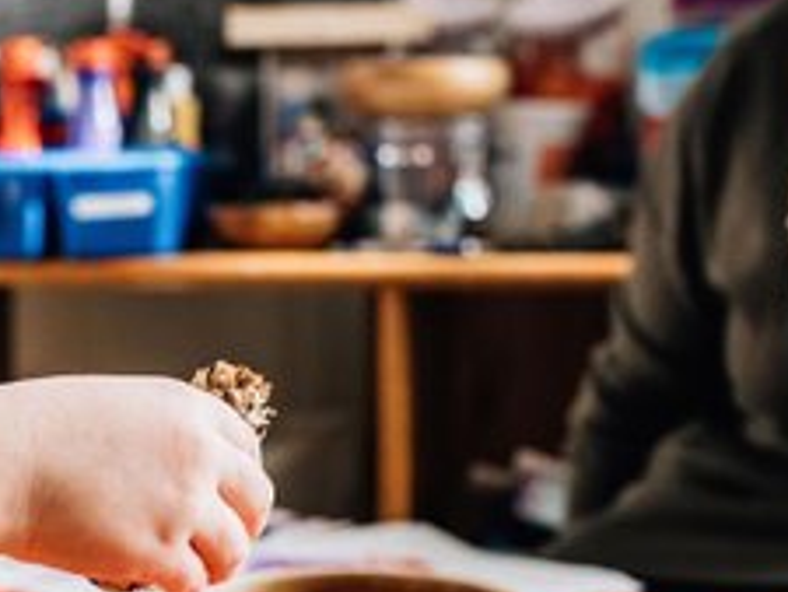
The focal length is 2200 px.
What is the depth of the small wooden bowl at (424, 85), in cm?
254.9
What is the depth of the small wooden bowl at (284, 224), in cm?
254.1
